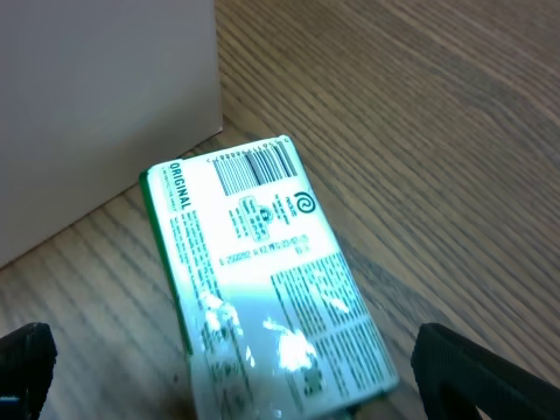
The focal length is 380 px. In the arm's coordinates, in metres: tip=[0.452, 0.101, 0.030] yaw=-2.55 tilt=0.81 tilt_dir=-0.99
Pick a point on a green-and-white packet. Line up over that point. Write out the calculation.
Green-and-white packet: at (261, 281)
Where the gripper would land: (227, 348)
Error right in the picture ~ 0.010 m
Error up in the picture ~ 0.019 m
Picture right, in the arm's axes = (cos(yaw), sin(yaw)) = (cos(-2.55), sin(-2.55)) = (-0.830, -0.558)
Picture up, in the arm's axes = (-sin(yaw), cos(yaw)) = (0.558, -0.830)
Move = error right * picture right + error up * picture up = 0.010 * (-0.830, -0.558) + 0.019 * (0.558, -0.830) = (0.002, -0.021) m
Target = tip + move = (0.452, 0.101) + (0.002, -0.021) = (0.454, 0.080) m
Length of the move = sqrt(0.002**2 + (-0.021)**2) = 0.021 m
Already lined up (within 0.02 m)? 0.021 >= 0.02, so no
